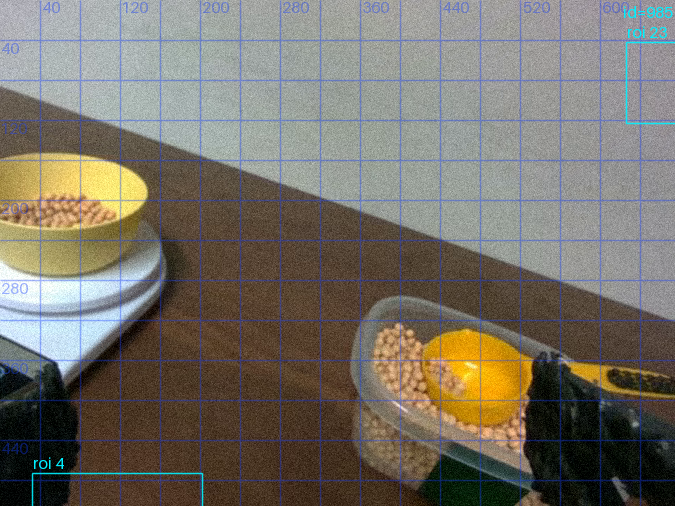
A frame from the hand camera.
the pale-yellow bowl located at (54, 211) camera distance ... 33.3 cm
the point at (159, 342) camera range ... 32.3 cm
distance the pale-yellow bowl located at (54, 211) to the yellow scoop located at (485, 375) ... 34.1 cm
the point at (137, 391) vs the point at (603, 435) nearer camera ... the point at (603, 435)
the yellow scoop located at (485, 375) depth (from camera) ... 32.3 cm
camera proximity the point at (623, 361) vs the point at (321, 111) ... the point at (623, 361)
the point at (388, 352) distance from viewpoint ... 30.1 cm
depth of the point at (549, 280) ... 60.3 cm
